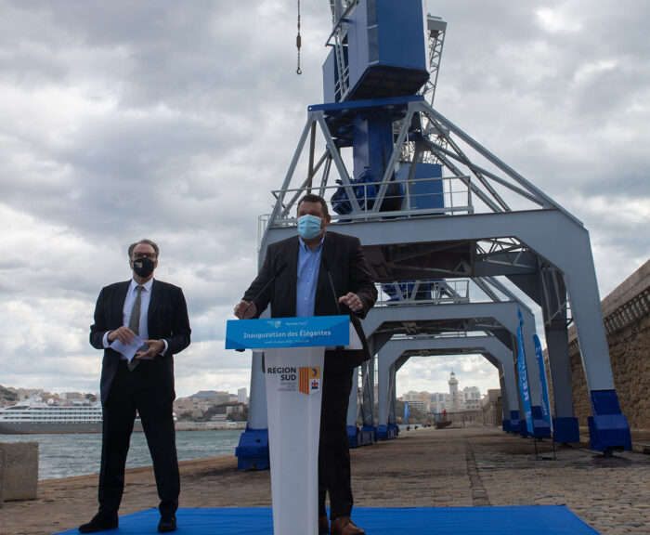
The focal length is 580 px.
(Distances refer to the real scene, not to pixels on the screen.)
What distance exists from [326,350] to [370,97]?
12.6 m

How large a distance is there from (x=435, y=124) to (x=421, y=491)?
8.96 metres

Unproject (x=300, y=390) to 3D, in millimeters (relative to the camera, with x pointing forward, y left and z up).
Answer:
(3088, 132, -658)

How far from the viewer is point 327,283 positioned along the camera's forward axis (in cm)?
359

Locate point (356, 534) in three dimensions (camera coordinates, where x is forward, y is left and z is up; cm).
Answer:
(325, -18, -150)

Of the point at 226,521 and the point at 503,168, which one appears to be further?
the point at 503,168

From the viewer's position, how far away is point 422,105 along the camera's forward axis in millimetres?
13719

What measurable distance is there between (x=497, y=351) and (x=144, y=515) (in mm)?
26669

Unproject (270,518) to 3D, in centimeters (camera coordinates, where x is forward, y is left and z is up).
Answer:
(415, 39, -181)

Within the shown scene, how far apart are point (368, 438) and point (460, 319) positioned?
22.6 feet

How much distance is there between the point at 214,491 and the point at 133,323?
15.4 ft

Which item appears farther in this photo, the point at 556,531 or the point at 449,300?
the point at 449,300

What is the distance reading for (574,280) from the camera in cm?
1109

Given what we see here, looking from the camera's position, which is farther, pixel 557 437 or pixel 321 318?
pixel 557 437

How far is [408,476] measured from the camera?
883 cm

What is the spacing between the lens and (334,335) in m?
2.94

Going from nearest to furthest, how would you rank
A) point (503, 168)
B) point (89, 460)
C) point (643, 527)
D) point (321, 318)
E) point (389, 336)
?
point (321, 318), point (643, 527), point (503, 168), point (389, 336), point (89, 460)

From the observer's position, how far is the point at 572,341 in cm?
2778

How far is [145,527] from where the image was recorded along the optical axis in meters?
3.92

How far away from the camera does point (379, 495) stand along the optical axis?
6586mm

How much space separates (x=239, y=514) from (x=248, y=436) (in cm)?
727

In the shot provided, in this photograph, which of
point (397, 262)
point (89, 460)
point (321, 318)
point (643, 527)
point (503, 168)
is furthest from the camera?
point (89, 460)

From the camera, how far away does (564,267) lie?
11.2m
